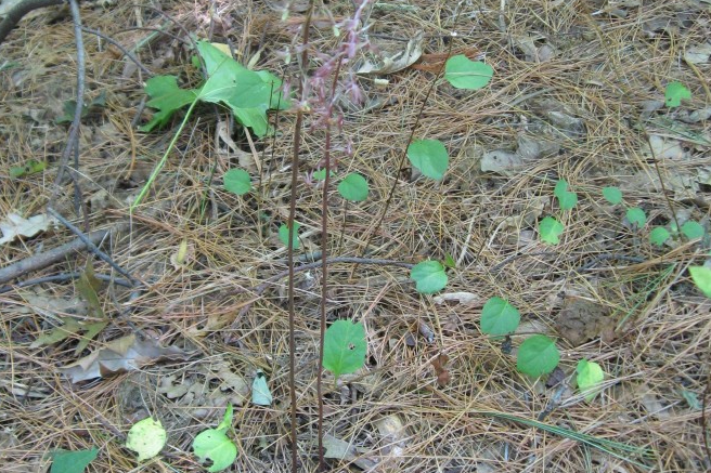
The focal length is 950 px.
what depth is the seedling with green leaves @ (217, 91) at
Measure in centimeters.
83.3 centimeters
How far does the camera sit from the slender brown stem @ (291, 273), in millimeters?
619 millimeters
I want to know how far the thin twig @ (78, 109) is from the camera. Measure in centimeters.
83.0 centimeters
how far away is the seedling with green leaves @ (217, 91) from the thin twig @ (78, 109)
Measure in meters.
0.122 meters
